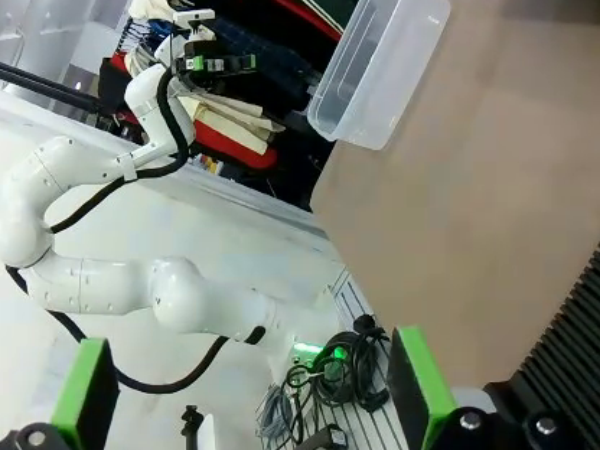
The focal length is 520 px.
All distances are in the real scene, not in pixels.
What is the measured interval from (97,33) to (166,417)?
5350 mm

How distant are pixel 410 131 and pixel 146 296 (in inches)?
22.50

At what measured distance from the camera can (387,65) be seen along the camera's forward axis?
0.802 meters

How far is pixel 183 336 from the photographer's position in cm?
221.4

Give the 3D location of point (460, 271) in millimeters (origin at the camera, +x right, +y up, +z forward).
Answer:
(188, -55, 588)

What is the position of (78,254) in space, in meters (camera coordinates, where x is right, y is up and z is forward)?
(-0.915, -0.130, 2.024)

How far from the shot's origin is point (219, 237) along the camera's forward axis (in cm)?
211.7

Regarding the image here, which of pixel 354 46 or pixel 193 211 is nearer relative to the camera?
pixel 354 46

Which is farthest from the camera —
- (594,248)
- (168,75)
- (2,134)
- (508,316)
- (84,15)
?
(84,15)

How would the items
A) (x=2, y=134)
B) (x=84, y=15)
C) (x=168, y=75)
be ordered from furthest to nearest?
(x=84, y=15) → (x=2, y=134) → (x=168, y=75)

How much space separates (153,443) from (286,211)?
1.367 m

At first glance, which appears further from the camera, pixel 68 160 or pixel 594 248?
pixel 68 160

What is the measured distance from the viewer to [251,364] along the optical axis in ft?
7.536

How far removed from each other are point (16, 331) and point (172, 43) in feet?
5.940

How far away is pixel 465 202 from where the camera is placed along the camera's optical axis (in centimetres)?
62.5

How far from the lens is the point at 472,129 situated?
26.00 inches

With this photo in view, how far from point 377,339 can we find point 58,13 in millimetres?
5042

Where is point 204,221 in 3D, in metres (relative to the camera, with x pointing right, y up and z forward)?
(-0.386, 0.013, 2.079)

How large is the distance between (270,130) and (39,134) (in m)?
0.968

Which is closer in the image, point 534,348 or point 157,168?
point 534,348

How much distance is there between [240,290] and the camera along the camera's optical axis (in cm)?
102.8

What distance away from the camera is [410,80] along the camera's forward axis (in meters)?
0.836

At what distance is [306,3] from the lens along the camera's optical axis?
180.7 centimetres
